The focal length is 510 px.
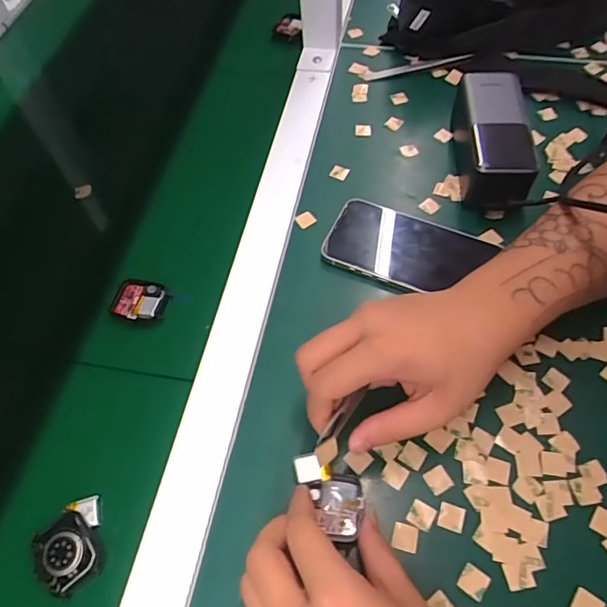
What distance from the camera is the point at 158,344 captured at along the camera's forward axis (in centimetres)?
41.1

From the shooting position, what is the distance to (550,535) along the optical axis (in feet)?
1.054

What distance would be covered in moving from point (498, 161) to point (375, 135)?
14.4cm

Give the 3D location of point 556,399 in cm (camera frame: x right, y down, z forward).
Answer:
(18.1, 6.9, 36.6)

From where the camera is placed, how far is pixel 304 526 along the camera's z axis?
0.906 feet

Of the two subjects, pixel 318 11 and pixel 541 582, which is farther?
pixel 318 11

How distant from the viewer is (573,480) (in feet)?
1.108

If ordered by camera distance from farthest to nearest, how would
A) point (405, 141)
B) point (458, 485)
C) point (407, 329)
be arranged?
point (405, 141) > point (458, 485) > point (407, 329)

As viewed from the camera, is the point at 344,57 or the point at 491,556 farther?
the point at 344,57

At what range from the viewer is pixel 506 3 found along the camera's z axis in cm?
53.7

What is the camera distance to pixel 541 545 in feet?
1.044

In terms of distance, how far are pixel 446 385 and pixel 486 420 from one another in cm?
8.6

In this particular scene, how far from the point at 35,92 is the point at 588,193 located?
0.785m

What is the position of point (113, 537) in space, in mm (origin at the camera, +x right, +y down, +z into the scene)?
(-134, 166, 361)

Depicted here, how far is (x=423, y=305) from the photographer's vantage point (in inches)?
12.47

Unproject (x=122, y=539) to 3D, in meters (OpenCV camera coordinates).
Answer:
(-0.129, 0.169, 0.365)

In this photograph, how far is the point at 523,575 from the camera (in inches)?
12.22

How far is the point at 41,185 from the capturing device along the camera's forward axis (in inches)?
35.82

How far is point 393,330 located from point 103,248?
848 mm

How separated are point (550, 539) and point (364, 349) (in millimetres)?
173

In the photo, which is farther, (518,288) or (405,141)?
(405,141)

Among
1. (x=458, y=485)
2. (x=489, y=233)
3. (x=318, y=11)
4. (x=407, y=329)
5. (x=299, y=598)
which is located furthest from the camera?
(x=318, y=11)

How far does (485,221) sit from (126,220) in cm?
74.4
